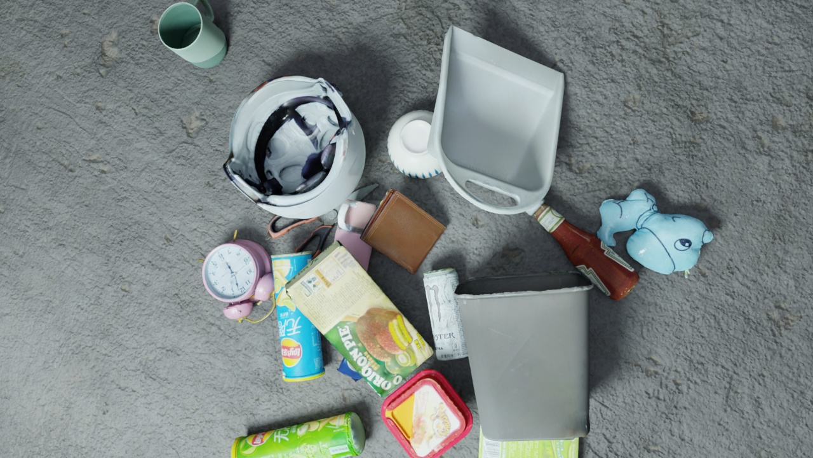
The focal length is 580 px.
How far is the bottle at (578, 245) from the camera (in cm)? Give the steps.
Edge pixels: (538, 208), (630, 292)
True span ≈ 20.1 cm
Apparent span = √((630 − 538)² + (292 − 208)²) = 125 px
Depth = focal length × true span ÷ apparent span = 580 × 20.1 ÷ 125 = 93.3 cm
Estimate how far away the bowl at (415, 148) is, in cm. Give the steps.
Edge pixels: (416, 110), (416, 178)
True span ≈ 11.5 cm
Apparent span = 178 − 110 = 68 px
Depth = focal length × true span ÷ apparent span = 580 × 11.5 ÷ 68 = 98.1 cm
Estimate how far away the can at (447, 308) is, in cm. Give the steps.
Edge pixels: (439, 269), (452, 359)
True span ≈ 15.1 cm
Apparent span = √((452 − 439)² + (359 − 269)²) = 91 px
Depth = focal length × true span ÷ apparent span = 580 × 15.1 ÷ 91 = 96.2 cm
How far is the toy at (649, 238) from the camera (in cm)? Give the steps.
Edge pixels: (599, 206), (698, 260)
True span ≈ 17.7 cm
Apparent span = √((698 − 599)² + (260 − 206)²) = 113 px
Depth = focal length × true span ÷ apparent span = 580 × 17.7 ÷ 113 = 90.8 cm
